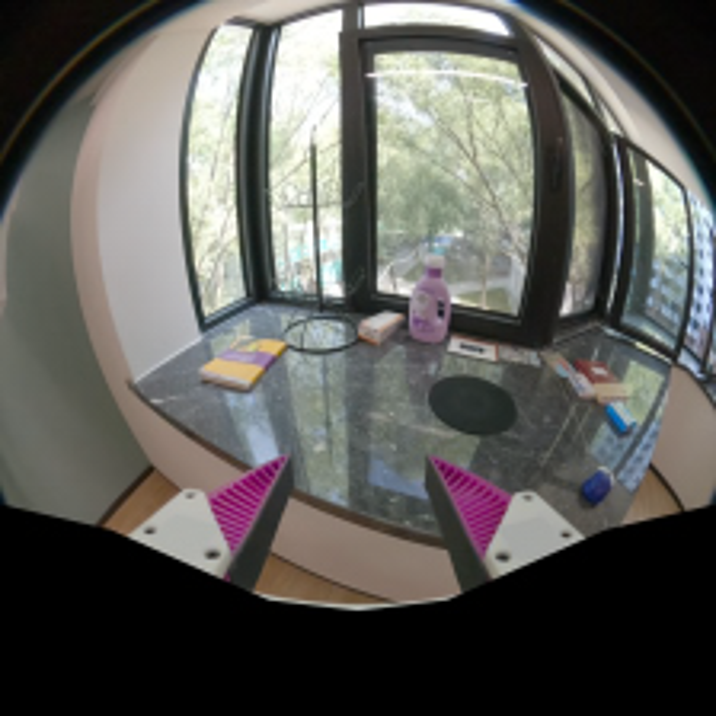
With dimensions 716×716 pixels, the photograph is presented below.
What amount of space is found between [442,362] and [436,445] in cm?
31.9

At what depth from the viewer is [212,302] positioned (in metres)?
0.985

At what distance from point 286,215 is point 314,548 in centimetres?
120.8

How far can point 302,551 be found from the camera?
2.583 ft

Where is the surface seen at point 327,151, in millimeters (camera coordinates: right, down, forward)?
(-110, -734, 796)

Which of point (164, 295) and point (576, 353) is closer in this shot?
point (164, 295)

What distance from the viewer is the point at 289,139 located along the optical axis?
0.821 m

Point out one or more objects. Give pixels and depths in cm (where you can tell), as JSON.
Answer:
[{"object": "glass worktop", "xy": [353, 410]}, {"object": "round black mat", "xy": [474, 404], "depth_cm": 60.7}, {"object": "pink bottle", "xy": [429, 305], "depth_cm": 81.2}]

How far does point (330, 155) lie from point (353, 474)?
0.986 m

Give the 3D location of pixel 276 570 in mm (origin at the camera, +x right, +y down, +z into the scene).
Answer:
(-386, 1004, 978)

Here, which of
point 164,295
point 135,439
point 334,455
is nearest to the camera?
point 334,455

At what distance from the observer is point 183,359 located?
0.778 meters

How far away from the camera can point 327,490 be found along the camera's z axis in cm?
42.1

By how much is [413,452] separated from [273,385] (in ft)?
1.244

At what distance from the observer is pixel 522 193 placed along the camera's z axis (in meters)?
0.627

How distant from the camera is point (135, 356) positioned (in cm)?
64.2

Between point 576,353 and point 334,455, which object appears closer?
point 334,455

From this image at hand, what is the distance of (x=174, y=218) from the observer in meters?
0.658
